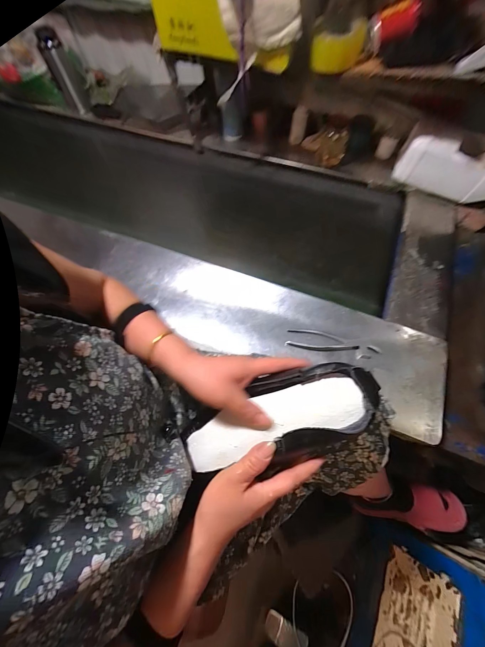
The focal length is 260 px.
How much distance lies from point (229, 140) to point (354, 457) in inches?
39.61

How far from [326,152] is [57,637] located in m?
1.11

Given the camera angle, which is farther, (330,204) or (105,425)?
(330,204)

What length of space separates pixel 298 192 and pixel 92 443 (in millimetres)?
942

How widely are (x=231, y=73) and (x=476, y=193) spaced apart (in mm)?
739

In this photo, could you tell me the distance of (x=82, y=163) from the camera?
1.15 m

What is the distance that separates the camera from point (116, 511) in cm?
22.2

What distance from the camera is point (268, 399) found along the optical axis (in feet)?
1.04

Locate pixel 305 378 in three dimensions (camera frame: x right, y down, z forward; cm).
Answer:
(7.2, 6.3, 30.1)

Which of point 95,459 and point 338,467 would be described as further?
point 338,467

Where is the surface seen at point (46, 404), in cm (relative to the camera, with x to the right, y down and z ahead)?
(-14.3, 5.9, 19.1)

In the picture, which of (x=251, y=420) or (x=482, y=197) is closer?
(x=251, y=420)

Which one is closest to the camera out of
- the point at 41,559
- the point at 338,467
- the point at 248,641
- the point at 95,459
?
the point at 41,559

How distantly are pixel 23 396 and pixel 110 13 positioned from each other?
1.16m

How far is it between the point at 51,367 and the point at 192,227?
1220 mm

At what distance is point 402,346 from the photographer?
0.56 m

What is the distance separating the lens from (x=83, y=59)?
3.229 feet

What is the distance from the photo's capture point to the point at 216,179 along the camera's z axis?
0.99m

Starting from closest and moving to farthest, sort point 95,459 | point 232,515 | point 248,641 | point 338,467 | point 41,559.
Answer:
1. point 41,559
2. point 95,459
3. point 232,515
4. point 338,467
5. point 248,641

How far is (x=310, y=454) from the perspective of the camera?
312mm

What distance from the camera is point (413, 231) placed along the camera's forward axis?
72.9cm

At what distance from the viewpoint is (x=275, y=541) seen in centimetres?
99.2

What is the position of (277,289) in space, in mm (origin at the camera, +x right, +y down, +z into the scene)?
(85, -81, 624)
